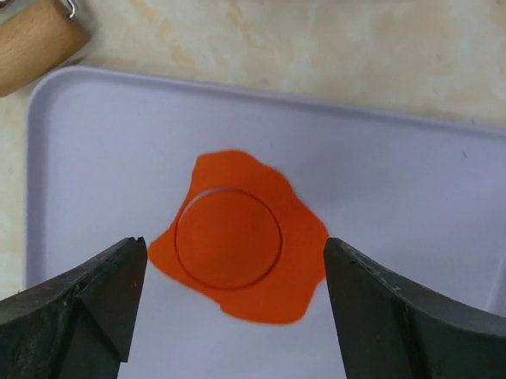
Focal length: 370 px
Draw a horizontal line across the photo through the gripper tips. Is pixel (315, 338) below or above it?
below
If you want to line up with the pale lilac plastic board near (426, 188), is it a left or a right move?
right
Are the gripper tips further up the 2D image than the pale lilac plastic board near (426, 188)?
no
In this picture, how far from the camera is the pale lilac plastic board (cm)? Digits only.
22.4
